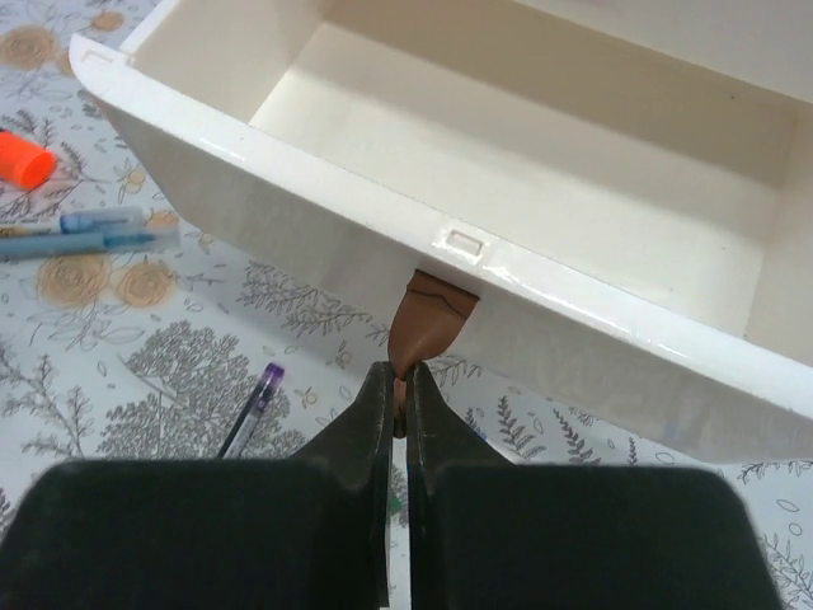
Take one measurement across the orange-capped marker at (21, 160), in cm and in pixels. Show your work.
True span ≈ 2.6 cm
Opposite edges: (12, 182), (30, 142)
Span in pixels = √((30 - 12)² + (182 - 142)²) = 44 px
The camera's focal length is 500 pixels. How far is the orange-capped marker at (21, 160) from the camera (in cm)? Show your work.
Distance = focal length × true span / span in pixels = 500 × 2.6 / 44 = 29.5 cm
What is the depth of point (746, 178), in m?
0.214
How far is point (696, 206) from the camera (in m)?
0.211
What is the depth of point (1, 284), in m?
0.277
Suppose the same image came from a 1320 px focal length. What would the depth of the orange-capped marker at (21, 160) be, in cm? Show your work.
Distance = focal length × true span / span in pixels = 1320 × 2.6 / 44 = 78.0 cm
